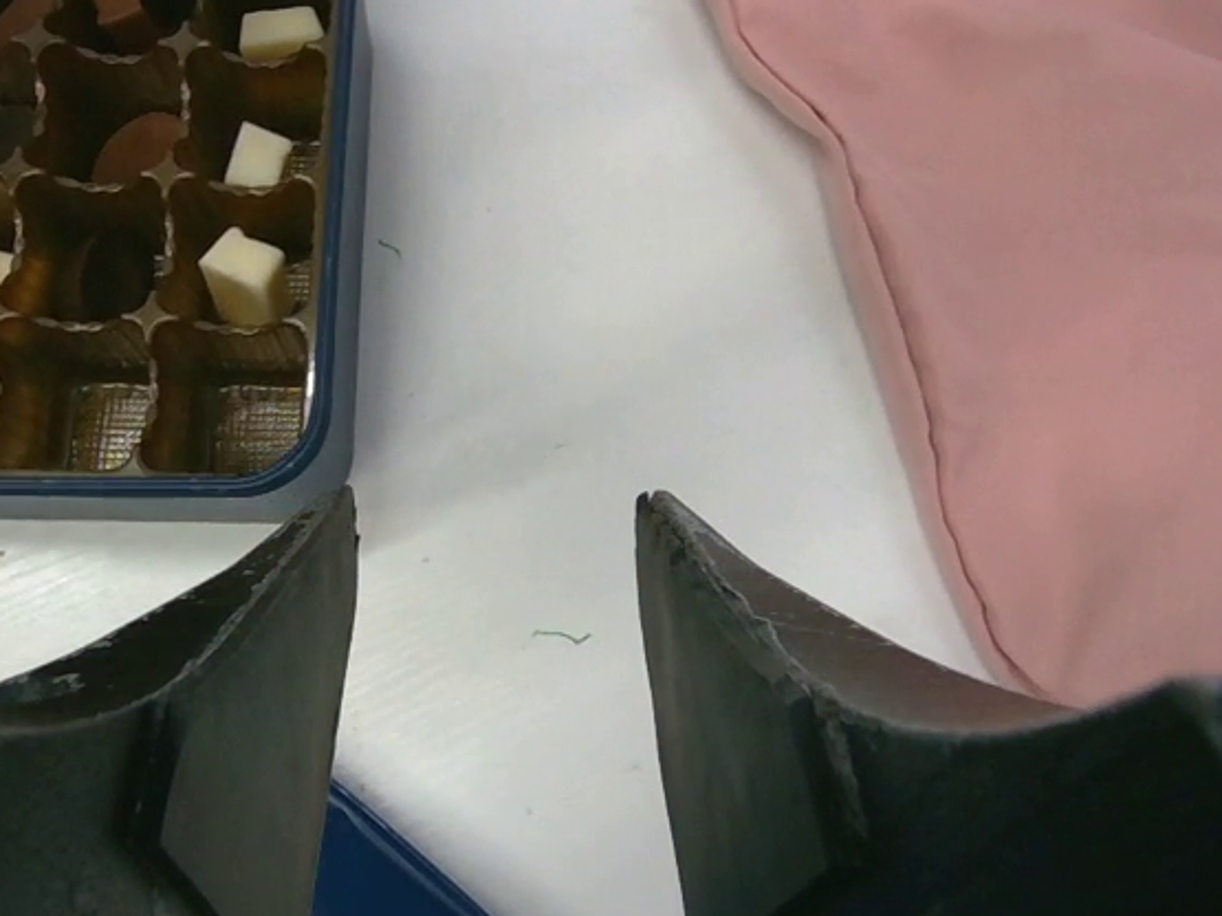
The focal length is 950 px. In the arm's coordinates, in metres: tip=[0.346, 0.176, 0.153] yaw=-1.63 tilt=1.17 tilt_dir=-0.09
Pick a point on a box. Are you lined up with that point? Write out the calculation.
Box: at (335, 201)
Where the gripper would land if lowered straight down: (466, 589)
Gap right in the image ≈ -0.039 m
Gap up in the image ≈ 0.099 m
Image right, in the arm's axes = (cos(yaw), sin(yaw)) = (cos(-1.63), sin(-1.63)) = (-0.059, -0.998)
Image up, in the arm's axes = (-sin(yaw), cos(yaw)) = (0.998, -0.059)
Move = gap right × image right + gap up × image up = -0.039 × (-0.059, -0.998) + 0.099 × (0.998, -0.059) = (0.101, 0.033) m
Target = tip + move = (0.346, 0.176) + (0.101, 0.033) = (0.447, 0.209) m
Distance to move = √(0.101² + 0.033²) = 0.106 m
Lined up (within 0.02 m)? 0.106 ≥ 0.02, so no
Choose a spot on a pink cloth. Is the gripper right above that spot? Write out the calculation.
Pink cloth: at (1117, 201)
Where the gripper would land if lowered straight down: (466, 589)
Gap right in the image ≈ 0.205 m
Gap up in the image ≈ 0.120 m
Image right, in the arm's axes = (cos(yaw), sin(yaw)) = (cos(-1.63), sin(-1.63)) = (-0.059, -0.998)
Image up, in the arm's axes = (-sin(yaw), cos(yaw)) = (0.998, -0.059)
Move = gap right × image right + gap up × image up = 0.205 × (-0.059, -0.998) + 0.120 × (0.998, -0.059) = (0.108, -0.212) m
Target = tip + move = (0.346, 0.176) + (0.108, -0.212) = (0.454, -0.036) m
Distance to move = √(0.108² + (-0.212)²) = 0.238 m
Lined up (within 0.02 m)? 0.238 ≥ 0.02, so no
